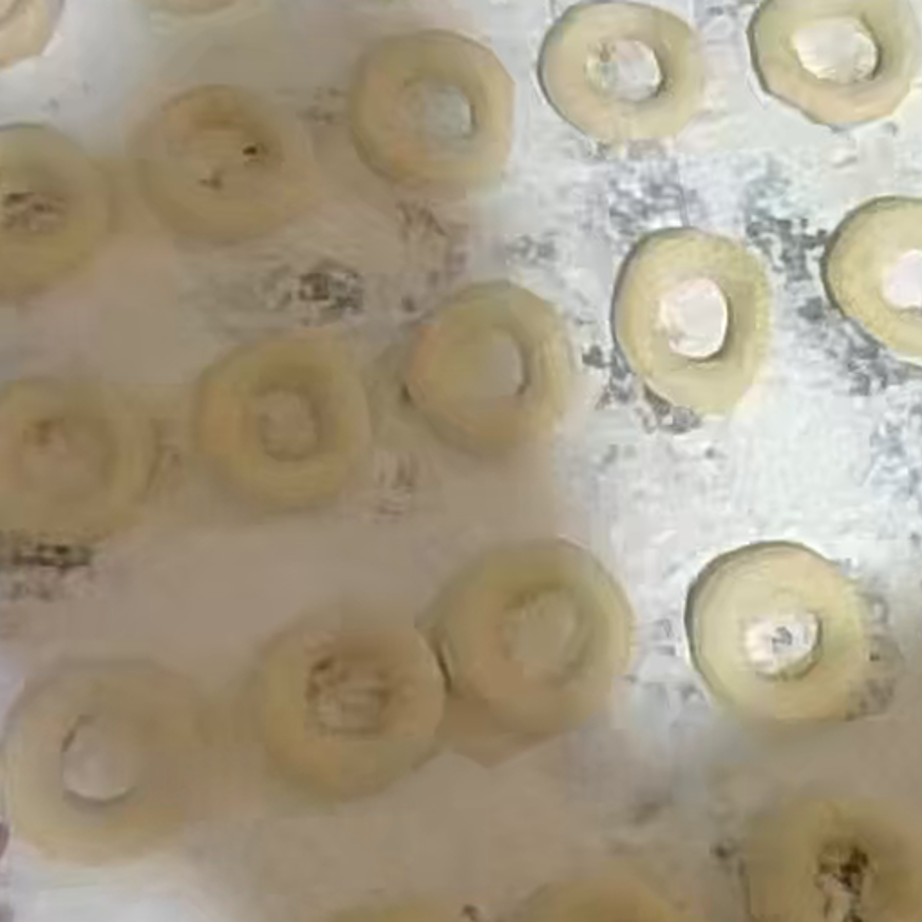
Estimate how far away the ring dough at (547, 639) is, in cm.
54.1
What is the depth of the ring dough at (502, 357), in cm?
57.7
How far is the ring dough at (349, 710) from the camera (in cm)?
52.3
